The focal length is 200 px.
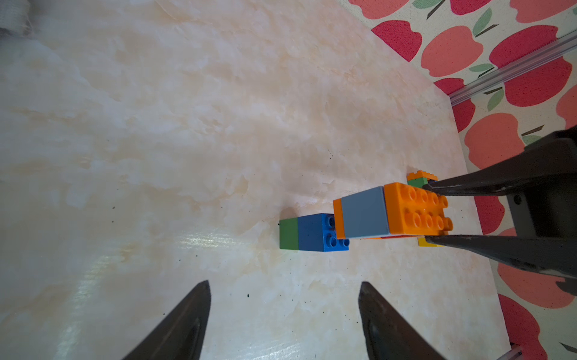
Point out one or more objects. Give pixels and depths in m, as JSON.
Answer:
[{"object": "light blue brick", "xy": [363, 215], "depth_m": 0.152}]

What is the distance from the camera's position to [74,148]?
0.535 feet

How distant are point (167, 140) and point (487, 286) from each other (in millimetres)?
774

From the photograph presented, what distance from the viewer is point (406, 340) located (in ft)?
0.202

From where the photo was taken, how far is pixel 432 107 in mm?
610

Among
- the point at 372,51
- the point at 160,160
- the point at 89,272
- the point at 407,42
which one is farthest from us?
the point at 407,42

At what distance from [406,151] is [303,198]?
32.3 cm

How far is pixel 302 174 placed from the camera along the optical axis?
0.282 m

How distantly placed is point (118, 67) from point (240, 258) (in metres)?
0.212

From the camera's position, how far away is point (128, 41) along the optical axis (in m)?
0.203

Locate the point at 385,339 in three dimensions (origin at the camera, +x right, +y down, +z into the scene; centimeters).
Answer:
(3.6, 5.5, 7.2)

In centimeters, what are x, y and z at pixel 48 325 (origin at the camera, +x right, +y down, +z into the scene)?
(-15.8, 9.4, 13.5)

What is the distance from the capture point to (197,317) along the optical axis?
0.267 ft

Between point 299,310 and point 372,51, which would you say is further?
point 372,51

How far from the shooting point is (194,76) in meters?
0.232

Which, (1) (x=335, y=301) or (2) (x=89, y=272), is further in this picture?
(1) (x=335, y=301)

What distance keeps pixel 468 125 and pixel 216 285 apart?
0.935 meters

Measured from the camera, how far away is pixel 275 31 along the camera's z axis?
32.2 centimetres
